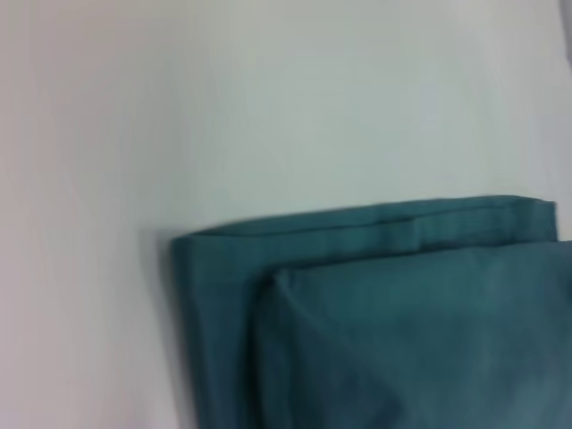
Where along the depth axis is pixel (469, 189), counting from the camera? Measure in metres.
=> 0.440 m
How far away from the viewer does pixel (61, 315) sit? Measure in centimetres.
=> 16.8 cm
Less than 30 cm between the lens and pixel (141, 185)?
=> yes
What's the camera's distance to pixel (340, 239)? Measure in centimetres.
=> 28.2 cm
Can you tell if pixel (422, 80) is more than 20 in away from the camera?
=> no
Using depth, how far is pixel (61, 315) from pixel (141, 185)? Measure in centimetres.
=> 5.5 cm
